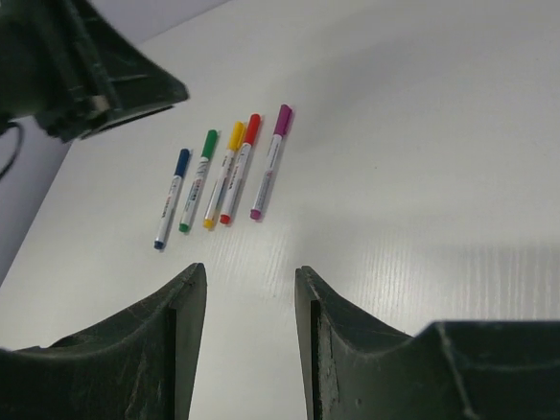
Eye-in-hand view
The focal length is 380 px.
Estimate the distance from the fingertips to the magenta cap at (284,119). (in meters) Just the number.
0.304
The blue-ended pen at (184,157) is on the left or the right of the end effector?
left
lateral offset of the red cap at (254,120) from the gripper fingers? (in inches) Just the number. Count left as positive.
0.4
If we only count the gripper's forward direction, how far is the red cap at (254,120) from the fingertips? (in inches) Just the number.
11.8
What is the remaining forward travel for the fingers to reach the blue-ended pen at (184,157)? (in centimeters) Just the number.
30.5
